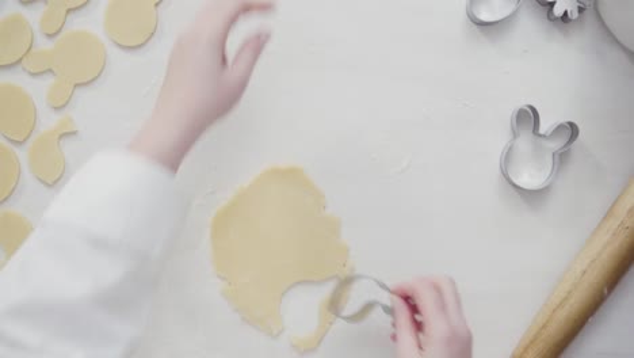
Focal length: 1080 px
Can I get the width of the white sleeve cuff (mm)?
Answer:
120 mm.
